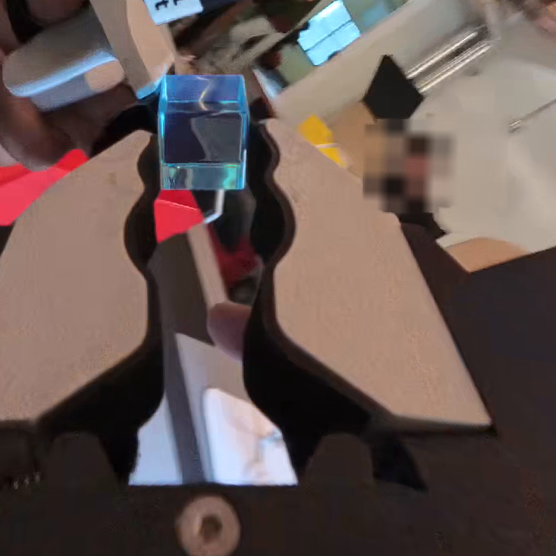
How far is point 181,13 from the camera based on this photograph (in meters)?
0.255

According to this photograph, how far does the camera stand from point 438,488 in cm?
6.5

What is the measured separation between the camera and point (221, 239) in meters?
2.156

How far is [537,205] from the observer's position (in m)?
4.681

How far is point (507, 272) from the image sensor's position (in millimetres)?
587

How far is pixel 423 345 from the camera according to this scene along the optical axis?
0.079 metres

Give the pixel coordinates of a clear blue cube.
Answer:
(204, 127)

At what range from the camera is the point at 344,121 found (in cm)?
233.6
